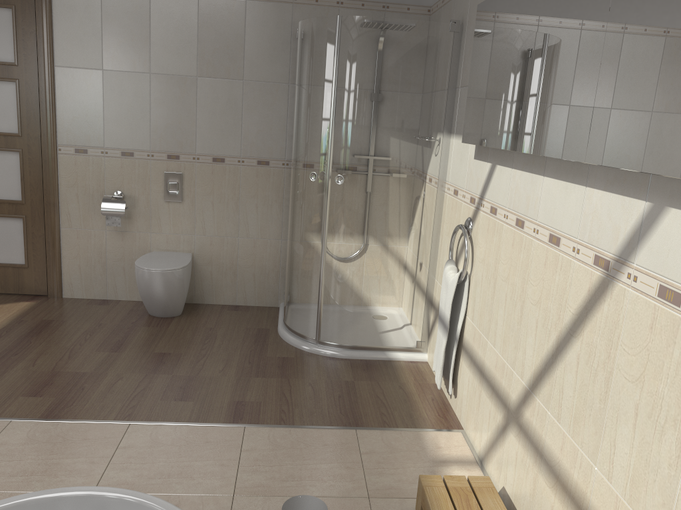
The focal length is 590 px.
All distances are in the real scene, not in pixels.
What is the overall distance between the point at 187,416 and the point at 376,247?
1.36 metres

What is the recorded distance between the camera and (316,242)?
3.42m

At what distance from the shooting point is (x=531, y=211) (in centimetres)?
211

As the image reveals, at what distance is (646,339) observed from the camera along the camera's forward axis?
54.9 inches

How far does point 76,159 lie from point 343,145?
193 cm

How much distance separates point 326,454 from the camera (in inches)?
97.0

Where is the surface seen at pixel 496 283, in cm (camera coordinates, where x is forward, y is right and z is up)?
(242, 64, -12)

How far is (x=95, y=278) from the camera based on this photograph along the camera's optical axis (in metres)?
4.15

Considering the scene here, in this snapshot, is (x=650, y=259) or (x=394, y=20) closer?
(x=650, y=259)

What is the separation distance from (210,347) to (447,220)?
1562 mm

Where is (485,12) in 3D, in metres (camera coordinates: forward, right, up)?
(2.48, 0.61, 1.02)

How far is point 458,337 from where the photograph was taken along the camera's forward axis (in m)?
2.81

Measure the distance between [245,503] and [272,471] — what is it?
0.71 ft

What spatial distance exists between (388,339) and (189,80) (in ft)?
7.00

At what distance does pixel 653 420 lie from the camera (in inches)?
53.3

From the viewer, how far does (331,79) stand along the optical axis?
3.20 meters

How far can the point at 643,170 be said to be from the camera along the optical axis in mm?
1302

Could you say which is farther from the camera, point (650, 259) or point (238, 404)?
point (238, 404)

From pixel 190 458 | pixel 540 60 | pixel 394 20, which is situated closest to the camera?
pixel 540 60

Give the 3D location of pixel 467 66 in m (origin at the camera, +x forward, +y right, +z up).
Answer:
(3.00, 0.64, 0.96)

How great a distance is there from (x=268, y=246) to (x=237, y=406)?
1586mm

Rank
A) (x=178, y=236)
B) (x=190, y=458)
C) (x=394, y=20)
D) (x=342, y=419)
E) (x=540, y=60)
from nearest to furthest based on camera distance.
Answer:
(x=540, y=60) < (x=190, y=458) < (x=342, y=419) < (x=394, y=20) < (x=178, y=236)

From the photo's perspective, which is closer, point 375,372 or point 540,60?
point 540,60
